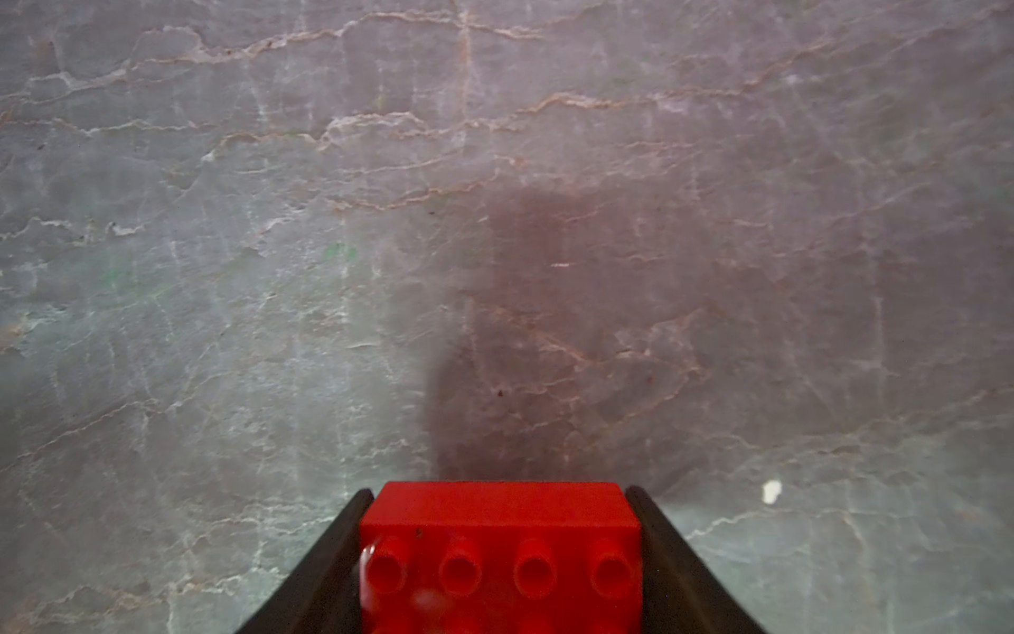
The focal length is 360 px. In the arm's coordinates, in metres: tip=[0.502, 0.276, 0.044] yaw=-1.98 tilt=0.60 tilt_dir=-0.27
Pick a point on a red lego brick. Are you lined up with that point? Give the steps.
Red lego brick: pixel (500, 526)
Going straight down, the gripper lands at: (503, 513)
Error right in the image ~ 0.002 m
Error up in the image ~ 0.006 m, ignoring height (the point only appears below the landing spot because of the viewpoint)
Image right, in the arm's axes = (cos(yaw), sin(yaw)) = (cos(-1.98), sin(-1.98)) = (-0.398, -0.917)
Image up, in the arm's axes = (-sin(yaw), cos(yaw)) = (0.917, -0.398)
Move = error right * image right + error up * image up = 0.002 * (-0.398, -0.917) + 0.006 * (0.917, -0.398) = (0.005, -0.004) m
New position = tip + move = (0.502, 0.276) + (0.005, -0.004) = (0.507, 0.272) m
Distance to move = sqrt(0.005**2 + (-0.004)**2) = 0.006 m
Lined up (within 0.02 m)? 0.006 < 0.02, so yes
